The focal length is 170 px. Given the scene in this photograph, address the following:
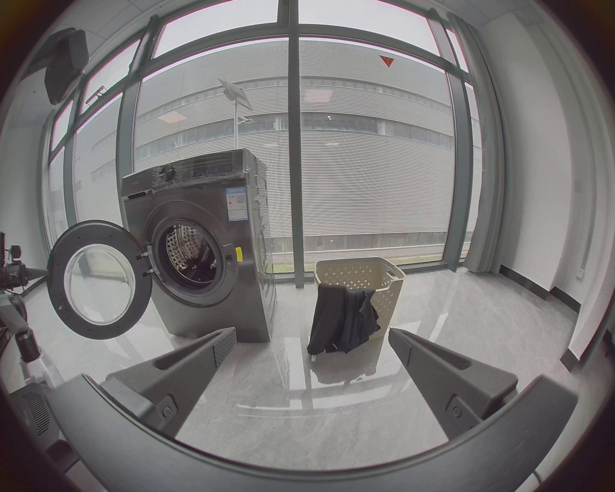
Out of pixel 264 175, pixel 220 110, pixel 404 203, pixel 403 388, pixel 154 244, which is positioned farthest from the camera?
pixel 404 203

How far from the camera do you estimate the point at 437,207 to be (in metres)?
1.260

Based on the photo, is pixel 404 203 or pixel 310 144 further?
pixel 404 203

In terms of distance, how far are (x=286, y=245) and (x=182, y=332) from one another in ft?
2.864

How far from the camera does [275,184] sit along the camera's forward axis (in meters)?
1.102

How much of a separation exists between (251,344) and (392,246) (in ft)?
4.175

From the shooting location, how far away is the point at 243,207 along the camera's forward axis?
0.520 metres

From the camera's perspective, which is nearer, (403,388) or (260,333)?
(403,388)

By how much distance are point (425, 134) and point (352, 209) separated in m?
0.945

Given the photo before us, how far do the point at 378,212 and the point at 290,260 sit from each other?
0.791 metres

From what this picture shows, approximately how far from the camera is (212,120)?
3.034ft

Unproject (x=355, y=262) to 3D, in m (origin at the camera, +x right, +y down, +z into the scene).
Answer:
(0.248, 0.086, 0.843)

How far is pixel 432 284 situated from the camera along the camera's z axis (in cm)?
114.6

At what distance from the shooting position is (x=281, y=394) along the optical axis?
1.622 feet

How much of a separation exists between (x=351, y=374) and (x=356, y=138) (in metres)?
1.408

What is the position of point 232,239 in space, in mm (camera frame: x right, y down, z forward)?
(-264, -21, 551)

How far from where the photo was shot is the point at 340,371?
0.586 meters

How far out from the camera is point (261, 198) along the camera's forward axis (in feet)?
2.356

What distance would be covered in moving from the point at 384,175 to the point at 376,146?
0.756 feet

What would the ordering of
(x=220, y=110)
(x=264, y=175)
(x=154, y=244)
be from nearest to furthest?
(x=154, y=244), (x=264, y=175), (x=220, y=110)

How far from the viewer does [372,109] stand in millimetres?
976

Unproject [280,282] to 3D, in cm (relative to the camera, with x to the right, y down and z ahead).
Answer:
(-21.2, 28.9, 128.1)
